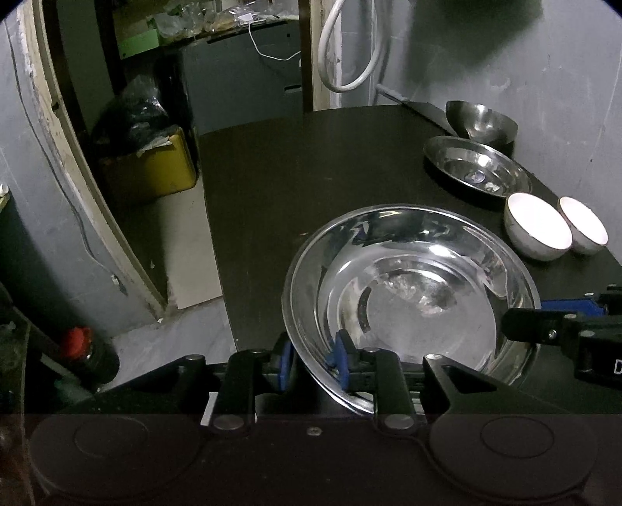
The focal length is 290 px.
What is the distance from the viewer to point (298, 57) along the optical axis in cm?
89.1

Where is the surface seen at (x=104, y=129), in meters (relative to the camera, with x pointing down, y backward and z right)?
(-0.729, -1.120, -1.123)

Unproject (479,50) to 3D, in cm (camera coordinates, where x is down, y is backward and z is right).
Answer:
(-38.5, -34.6, 29.2)

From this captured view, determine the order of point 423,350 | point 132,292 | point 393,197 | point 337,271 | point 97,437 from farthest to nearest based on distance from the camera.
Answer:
point 132,292
point 393,197
point 337,271
point 423,350
point 97,437

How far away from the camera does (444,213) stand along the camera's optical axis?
0.665ft

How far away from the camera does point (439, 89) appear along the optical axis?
48.4 cm

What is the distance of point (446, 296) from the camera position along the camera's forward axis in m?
0.188

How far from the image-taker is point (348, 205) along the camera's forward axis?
29.5 centimetres

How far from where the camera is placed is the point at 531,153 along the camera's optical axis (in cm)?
35.2

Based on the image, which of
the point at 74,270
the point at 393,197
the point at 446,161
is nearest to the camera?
the point at 393,197

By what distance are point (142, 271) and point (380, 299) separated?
961mm

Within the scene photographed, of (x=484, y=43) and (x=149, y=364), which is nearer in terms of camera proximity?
(x=484, y=43)

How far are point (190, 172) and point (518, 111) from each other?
1.582 m

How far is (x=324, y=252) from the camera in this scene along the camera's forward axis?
0.625ft

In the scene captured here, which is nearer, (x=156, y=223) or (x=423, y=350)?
(x=423, y=350)

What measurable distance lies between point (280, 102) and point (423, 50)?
2.201 ft

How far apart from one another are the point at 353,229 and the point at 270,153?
0.754 feet

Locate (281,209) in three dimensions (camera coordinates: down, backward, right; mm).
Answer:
(-58, -293, -34)

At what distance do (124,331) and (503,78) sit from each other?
1.409 m

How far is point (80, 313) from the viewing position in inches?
32.21

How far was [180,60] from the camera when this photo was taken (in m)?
0.771

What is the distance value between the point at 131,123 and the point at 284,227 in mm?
1459

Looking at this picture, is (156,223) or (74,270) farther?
(156,223)
